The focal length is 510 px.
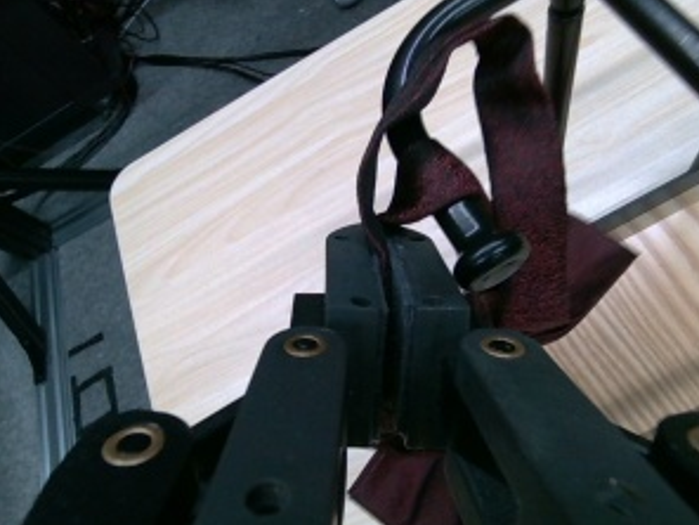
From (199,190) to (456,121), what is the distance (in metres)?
0.18

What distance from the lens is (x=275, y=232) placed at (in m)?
0.33

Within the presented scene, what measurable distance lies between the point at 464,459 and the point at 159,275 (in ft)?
1.01

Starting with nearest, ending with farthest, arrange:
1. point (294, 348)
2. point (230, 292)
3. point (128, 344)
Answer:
point (294, 348) → point (230, 292) → point (128, 344)

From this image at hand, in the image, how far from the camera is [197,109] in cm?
129.5

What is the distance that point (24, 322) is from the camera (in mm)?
1116

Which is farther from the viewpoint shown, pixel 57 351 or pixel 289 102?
pixel 57 351

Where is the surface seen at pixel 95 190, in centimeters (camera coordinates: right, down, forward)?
(-59.8, -17.0, 119.5)

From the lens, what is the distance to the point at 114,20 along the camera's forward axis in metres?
1.47

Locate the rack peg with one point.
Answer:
[487, 254]

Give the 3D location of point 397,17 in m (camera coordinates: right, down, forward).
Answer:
(0.035, -0.175, 0.369)

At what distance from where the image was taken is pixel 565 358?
0.24 meters

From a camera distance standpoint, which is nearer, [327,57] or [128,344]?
[327,57]

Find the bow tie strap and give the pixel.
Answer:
[371,211]

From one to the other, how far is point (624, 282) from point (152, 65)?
1.46 metres

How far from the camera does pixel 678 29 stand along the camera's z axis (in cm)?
9.1

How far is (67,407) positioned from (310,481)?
1.20 meters

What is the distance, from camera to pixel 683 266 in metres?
0.24

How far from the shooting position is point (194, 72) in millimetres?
1351
